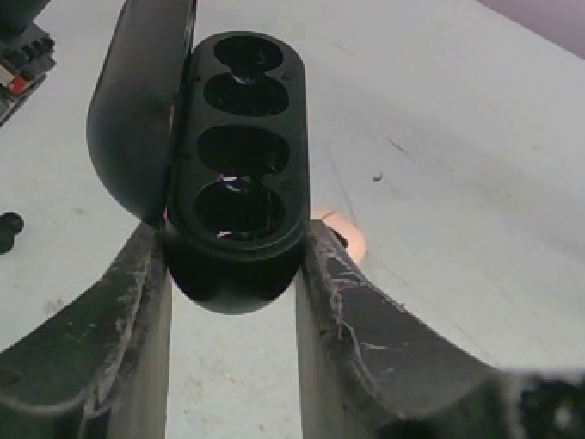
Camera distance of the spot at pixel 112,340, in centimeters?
About 8.7 cm.
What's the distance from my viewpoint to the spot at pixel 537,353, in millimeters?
About 423 mm.
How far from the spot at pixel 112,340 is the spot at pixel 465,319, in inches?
About 14.3 in.
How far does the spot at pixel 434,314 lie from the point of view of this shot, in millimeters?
About 425 mm.
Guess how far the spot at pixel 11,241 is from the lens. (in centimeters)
About 37.9 cm.
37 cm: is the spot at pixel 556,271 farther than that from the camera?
Yes.
